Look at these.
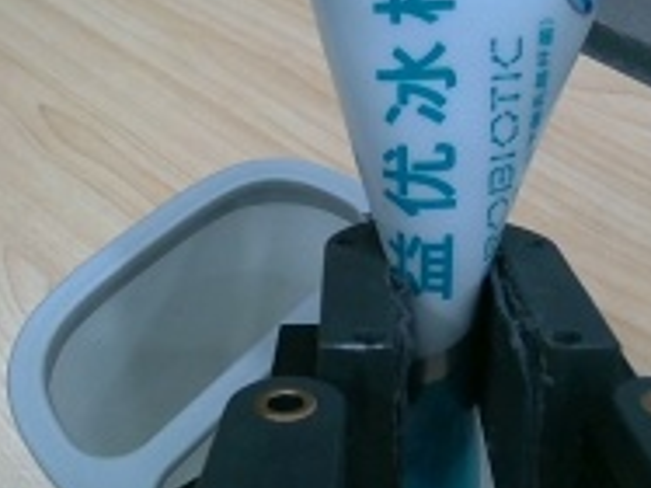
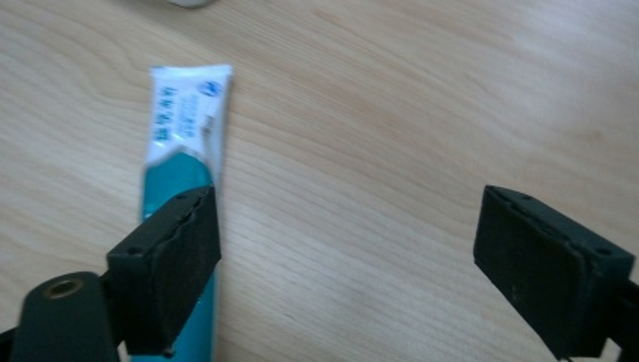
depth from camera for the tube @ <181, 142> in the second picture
0.160 metres
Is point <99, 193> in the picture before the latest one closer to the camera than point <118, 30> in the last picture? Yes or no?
no
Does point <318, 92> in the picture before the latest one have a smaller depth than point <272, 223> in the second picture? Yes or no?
no
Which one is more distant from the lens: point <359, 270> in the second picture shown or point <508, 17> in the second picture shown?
point <508, 17> in the second picture shown
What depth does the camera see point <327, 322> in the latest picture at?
0.151 metres
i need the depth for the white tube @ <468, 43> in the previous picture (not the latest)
0.072 metres
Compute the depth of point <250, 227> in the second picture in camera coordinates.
0.165 metres
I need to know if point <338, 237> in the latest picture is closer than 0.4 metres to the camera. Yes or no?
yes
